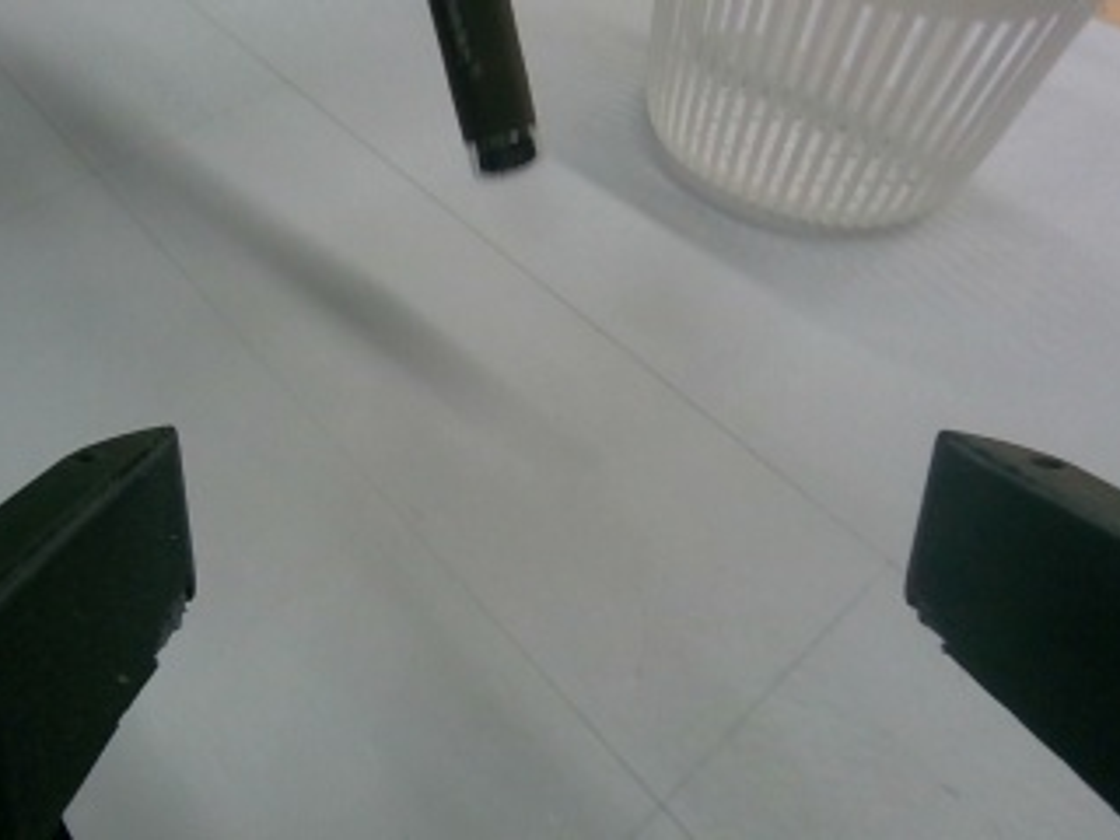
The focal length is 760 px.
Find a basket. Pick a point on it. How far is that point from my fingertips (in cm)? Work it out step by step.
Where the fingertips would meet: at (538, 463), depth ≈ 11.2 cm
Basket: at (859, 106), depth ≈ 23.0 cm
Ahead = object depth - fingertip depth = 23.0 - 11.2 = 11.8 cm
Right of the fingertips ≈ 10.7 cm
Down from the fingertips ≈ -10.2 cm
Distance = √(ahead² + right² + down²) = √(11.8² + 10.7² + (-10.2)²) = 18.9 cm
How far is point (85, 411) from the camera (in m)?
0.242
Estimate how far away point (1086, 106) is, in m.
0.312
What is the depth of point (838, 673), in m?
0.191
